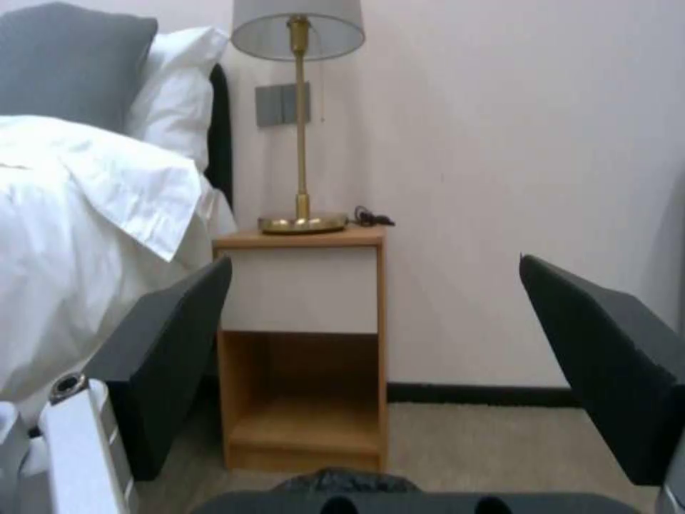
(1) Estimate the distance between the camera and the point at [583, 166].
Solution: ~0.970 metres
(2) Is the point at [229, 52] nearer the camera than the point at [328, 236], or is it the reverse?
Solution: the point at [328, 236]
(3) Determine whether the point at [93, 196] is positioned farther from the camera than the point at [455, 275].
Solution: no
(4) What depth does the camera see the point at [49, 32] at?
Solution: ~0.766 metres
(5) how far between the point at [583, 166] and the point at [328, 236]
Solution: ~0.744 metres
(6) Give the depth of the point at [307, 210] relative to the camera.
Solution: ~0.889 metres
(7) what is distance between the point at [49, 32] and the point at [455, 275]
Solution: ~1.103 metres
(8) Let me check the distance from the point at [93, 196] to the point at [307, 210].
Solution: ~0.466 metres
